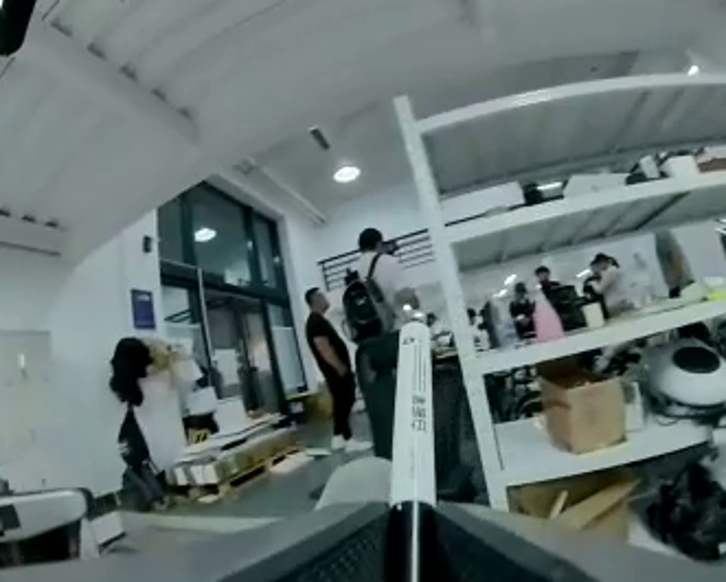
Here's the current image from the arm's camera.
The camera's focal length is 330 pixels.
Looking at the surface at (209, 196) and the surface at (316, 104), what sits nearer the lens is the surface at (316, 104).
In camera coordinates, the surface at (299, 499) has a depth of 2.00 m.
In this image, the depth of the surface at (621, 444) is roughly 0.75 m.
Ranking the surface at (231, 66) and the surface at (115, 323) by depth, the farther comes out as the surface at (115, 323).
